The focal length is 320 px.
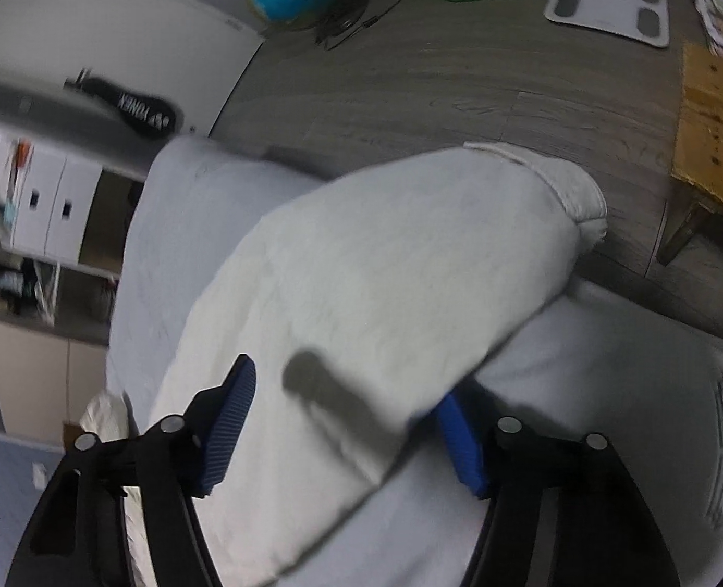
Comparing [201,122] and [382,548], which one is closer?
[382,548]

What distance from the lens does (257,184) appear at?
0.868 ft

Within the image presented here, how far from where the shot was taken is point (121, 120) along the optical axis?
3.823 feet

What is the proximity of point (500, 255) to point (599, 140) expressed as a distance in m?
0.50

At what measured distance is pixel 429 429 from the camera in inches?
4.36

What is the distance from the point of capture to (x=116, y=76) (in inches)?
39.76

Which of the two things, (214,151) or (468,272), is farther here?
(214,151)

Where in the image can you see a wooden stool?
[719,134]

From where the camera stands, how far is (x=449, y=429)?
0.295 feet

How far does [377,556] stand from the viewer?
111mm

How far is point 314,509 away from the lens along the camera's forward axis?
0.381 ft

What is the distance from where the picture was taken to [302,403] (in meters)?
0.13

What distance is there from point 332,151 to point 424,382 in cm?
81.5

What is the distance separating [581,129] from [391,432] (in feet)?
1.85

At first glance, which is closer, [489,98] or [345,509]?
[345,509]

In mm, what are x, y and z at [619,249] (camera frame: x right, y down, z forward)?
(379, -60, 355)

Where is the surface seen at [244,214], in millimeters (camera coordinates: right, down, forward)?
(-99, -67, 253)

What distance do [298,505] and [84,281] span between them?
194.9 centimetres
